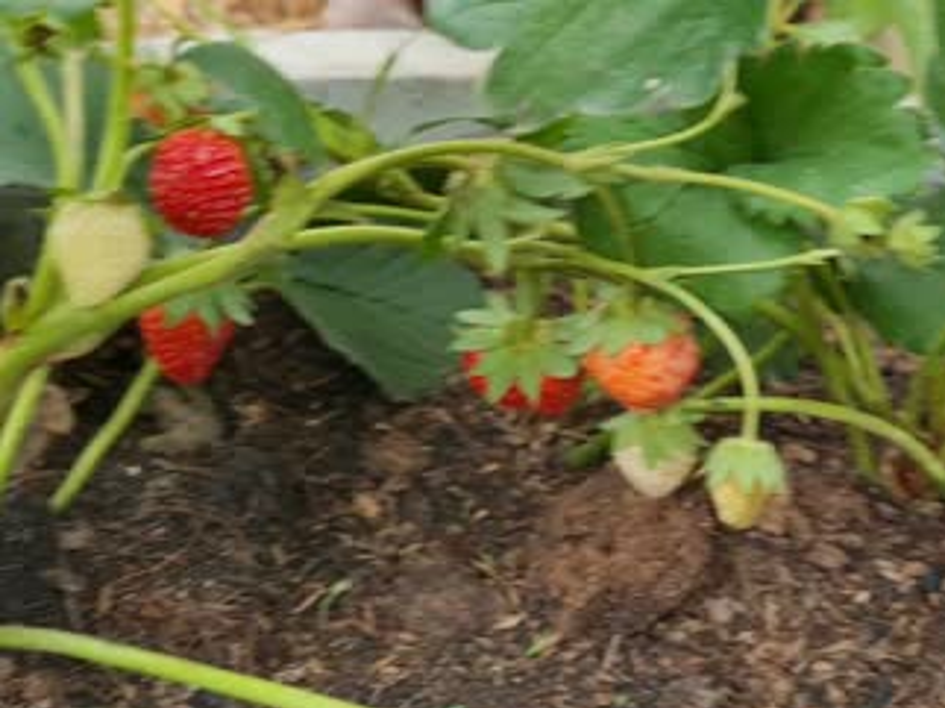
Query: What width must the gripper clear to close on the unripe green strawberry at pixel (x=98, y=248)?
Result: 23 mm
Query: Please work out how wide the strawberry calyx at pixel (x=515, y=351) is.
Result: 28 mm
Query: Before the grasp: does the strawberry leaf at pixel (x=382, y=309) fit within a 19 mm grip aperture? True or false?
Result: false
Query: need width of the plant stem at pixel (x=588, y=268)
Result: 3 mm
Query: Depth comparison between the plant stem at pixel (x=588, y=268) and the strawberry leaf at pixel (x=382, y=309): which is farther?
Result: the strawberry leaf
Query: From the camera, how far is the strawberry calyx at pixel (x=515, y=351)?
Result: 617 mm
